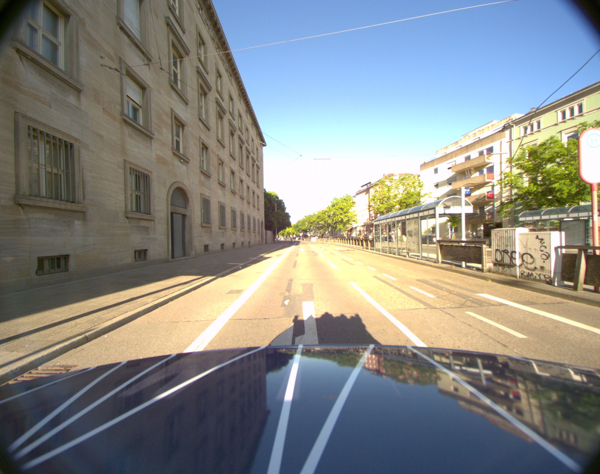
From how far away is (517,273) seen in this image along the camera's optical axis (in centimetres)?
600

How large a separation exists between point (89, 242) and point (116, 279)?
156 cm

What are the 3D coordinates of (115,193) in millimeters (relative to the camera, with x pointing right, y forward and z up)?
(-7431, 8416, 1815)

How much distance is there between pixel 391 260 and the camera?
510 inches

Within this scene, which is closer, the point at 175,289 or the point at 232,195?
the point at 175,289

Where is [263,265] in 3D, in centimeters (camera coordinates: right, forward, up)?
(-231, 1277, -156)

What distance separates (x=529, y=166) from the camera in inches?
826

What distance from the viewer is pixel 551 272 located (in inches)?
205

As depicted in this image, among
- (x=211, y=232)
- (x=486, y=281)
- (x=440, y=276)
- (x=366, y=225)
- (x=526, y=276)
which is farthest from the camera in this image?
(x=366, y=225)

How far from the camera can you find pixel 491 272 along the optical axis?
6957 millimetres

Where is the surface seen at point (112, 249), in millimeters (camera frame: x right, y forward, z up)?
(-7397, 8252, -409)

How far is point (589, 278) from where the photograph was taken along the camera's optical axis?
4.57 meters

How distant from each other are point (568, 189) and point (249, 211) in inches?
1276

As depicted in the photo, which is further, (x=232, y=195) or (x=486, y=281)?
(x=232, y=195)

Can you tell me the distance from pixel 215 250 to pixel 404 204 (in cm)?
3675

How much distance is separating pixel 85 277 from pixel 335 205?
62121mm

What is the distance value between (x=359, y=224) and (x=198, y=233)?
59.9 meters

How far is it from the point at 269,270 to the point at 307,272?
7.42ft

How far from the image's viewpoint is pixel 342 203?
2546 inches

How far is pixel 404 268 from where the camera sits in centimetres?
998

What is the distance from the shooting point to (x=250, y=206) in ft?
100.0

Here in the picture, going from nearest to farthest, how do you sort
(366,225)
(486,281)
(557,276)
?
(557,276) < (486,281) < (366,225)

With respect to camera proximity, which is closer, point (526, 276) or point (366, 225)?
point (526, 276)
